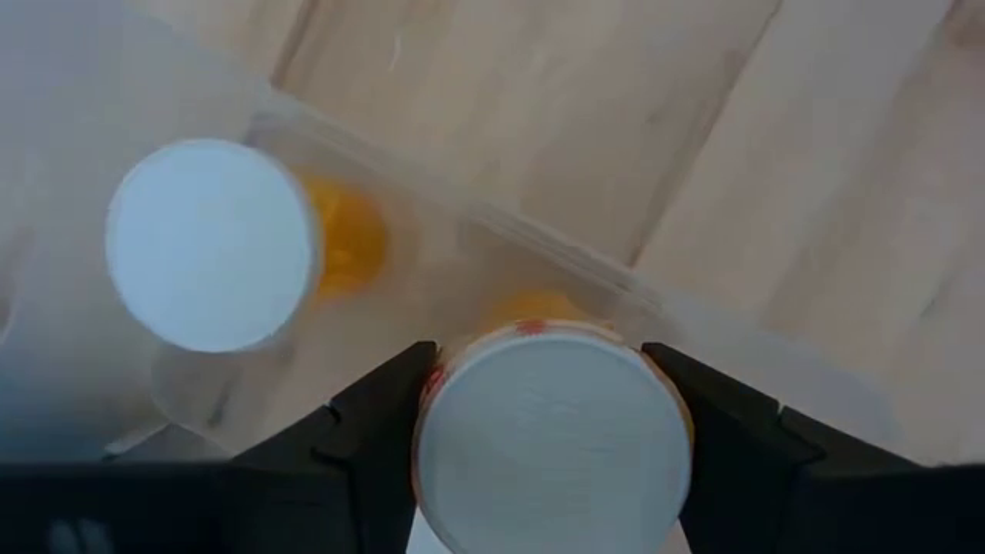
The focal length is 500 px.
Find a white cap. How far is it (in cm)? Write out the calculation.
Pixel: (550, 439)
Edge pixels: (417, 440), (688, 440)
Apparent size = 688 - 417 = 271 px
Real size ≈ 4.3 cm
Depth = focal length · real size / apparent size = 500 · 4.3 / 271 = 7.9 cm
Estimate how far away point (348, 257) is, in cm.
15.3
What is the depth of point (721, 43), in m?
0.159
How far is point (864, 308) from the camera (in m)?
0.168
